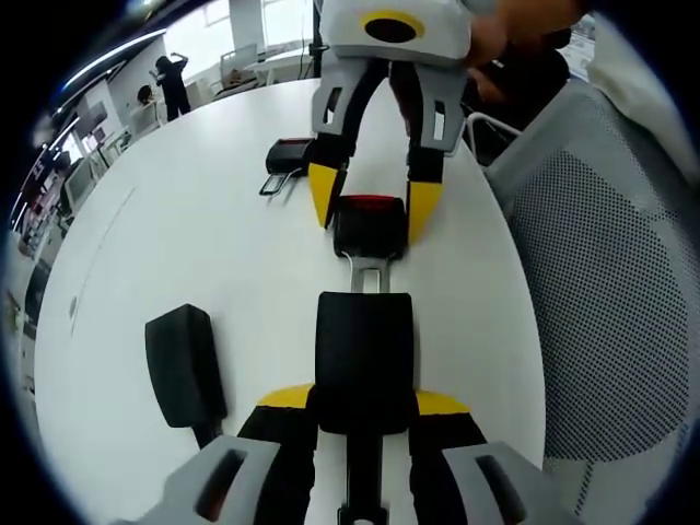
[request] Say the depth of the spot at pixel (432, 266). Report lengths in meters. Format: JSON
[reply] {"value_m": 0.161}
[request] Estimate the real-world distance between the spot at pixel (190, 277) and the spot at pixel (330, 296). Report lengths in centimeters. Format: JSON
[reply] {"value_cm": 12.9}
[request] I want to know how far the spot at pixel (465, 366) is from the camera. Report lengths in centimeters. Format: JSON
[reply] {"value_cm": 12.8}
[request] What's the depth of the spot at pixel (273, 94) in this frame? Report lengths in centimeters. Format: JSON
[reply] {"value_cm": 36.6}
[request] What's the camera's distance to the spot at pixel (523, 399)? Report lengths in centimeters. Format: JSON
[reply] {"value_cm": 11.4}
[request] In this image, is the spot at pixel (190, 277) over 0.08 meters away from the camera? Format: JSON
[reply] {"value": true}
